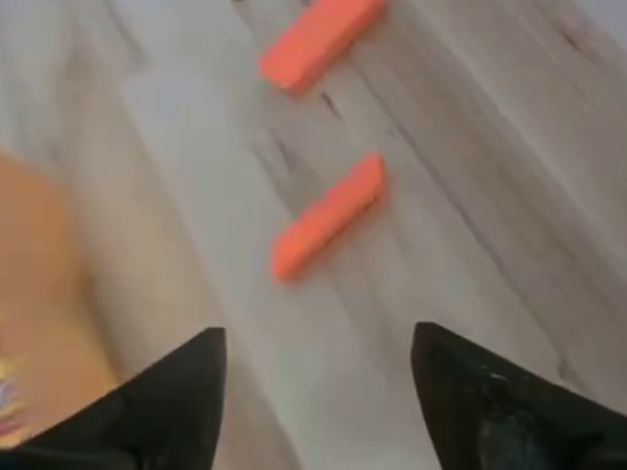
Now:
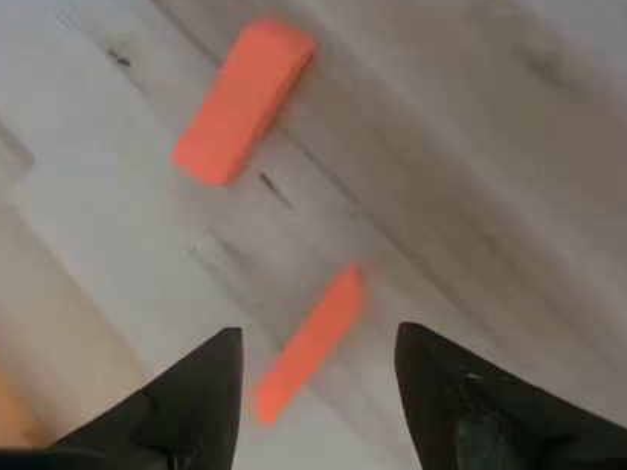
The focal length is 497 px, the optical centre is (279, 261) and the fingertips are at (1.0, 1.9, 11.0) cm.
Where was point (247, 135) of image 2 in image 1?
[319, 55]
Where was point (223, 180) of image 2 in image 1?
[292, 87]
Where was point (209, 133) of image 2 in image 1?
[290, 50]
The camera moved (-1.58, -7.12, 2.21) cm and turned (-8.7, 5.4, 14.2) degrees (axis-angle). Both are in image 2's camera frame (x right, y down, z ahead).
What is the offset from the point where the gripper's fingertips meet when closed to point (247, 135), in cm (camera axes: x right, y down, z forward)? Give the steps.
Same point in image 1: (319, 55)
Lens distortion: small
With the camera's turn undone = (319, 55) rotated by (8.7, -5.4, -14.2) degrees = (208, -38)
Disparity in y = -38 − 135 = -173 px
Pixels from centre = -38 − 261 = -299 px
Depth = (focal length × move down − pixels from centre × move ahead) ÷ disparity = (497 × (-7.12) − (-299) × 2.21) ÷ (-173) = (-3538.64 − (-660.79)) ÷ (-173) = -2877.85 ÷ (-173) = 16.6 cm
Right of the camera = (x − centre x) × depth ÷ focal length = (247 − 279) × 16.6 ÷ 497 = -1.1 cm
Down from the camera = (y − centre y) × depth ÷ focal length = (135 − 261) × 16.6 ÷ 497 = -4.2 cm
From the fingertips = (right, down, depth) − fingertips = (-1.1, -4.2, 16.6) − (1.0, 1.9, 11.0) = (-2.1, -6.1, 5.6) cm
If I closed now, would that point be between the fingertips? no
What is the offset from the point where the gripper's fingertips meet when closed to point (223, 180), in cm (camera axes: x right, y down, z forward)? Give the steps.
Same point in image 1: (292, 87)
Lens distortion: small
With the camera's turn undone = (292, 87) rotated by (8.7, -5.4, -14.2) degrees = (189, 4)
Disparity in y = 4 − 180 = -176 px
Pixels from centre = 4 − 261 = -257 px
Depth = (focal length × move down − pixels from centre × move ahead) ÷ disparity = (497 × (-7.12) − (-257) × 2.21) ÷ (-176) = (-3538.64 − (-567.97)) ÷ (-176) = -2970.67 ÷ (-176) = 16.9 cm
Right of the camera = (x − centre x) × depth ÷ focal length = (223 − 279) × 16.9 ÷ 497 = -1.9 cm
Down from the camera = (y − centre y) × depth ÷ focal length = (180 − 261) × 16.9 ÷ 497 = -2.8 cm
From the fingertips = (right, down, depth) − fingertips = (-1.9, -2.8, 16.9) − (1.0, 1.9, 11.0) = (-2.9, -4.7, 5.9) cm
If I closed now, would that point be between the fingertips? no
